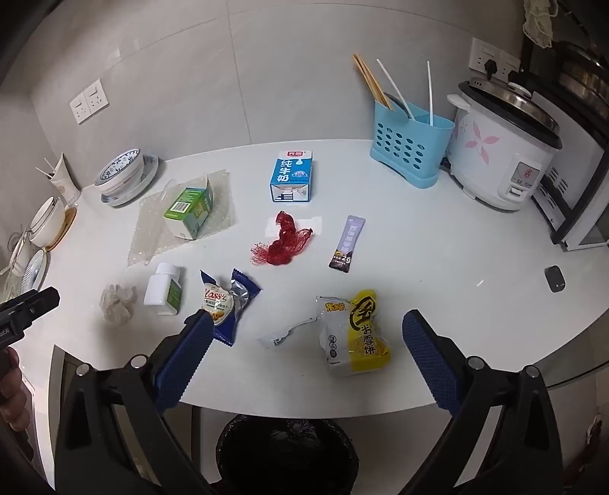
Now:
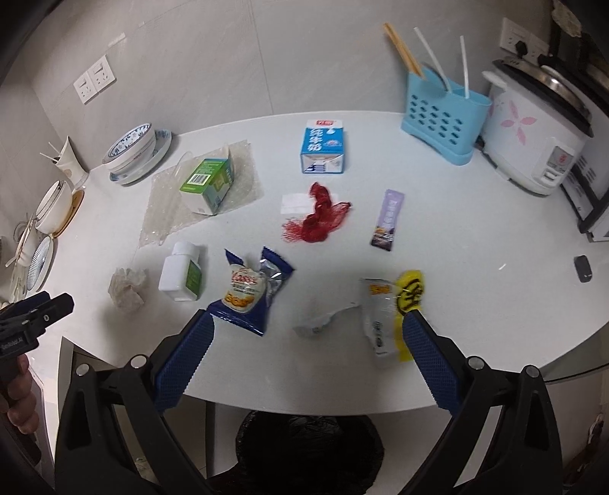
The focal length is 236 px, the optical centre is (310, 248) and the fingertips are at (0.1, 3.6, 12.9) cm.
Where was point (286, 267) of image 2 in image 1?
[253, 287]
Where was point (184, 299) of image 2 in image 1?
[165, 313]
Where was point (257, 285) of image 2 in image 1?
[226, 302]
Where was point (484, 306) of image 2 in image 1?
[442, 320]
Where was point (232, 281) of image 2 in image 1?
[205, 298]
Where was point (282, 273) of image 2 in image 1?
[249, 292]
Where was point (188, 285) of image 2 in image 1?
[169, 301]
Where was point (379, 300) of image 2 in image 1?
[334, 316]
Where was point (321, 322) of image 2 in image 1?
[281, 335]
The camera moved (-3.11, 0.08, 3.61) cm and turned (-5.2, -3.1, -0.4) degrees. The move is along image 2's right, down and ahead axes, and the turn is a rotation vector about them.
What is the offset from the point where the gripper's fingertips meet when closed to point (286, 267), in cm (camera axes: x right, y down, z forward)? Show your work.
In image 1: (253, 287)
Lens distortion: too large to triangulate
Depth ≈ 27.2 cm
Right of the camera = (x - centre x) · depth / focal length = (286 - 310) · 27.2 / 236 = -2.8 cm
Down from the camera = (y - centre y) · depth / focal length = (267 - 248) · 27.2 / 236 = 2.2 cm
From the fingertips = (right, down, depth) - fingertips = (-2.8, 2.2, 27.2) - (0.1, 3.6, 12.9) = (-2.9, -1.4, 14.3) cm
Between the fingers? no
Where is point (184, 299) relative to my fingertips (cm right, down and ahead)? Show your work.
In image 1: (165, 313)
Lens distortion: too large to triangulate
Depth ≈ 26.0 cm
Right of the camera ≈ -15.9 cm
Down from the camera ≈ 6.5 cm
From the fingertips = (right, down, depth) - fingertips = (-15.9, 6.5, 26.0) - (0.1, 3.6, 12.9) = (-16.0, 2.9, 13.1) cm
Between the fingers? no
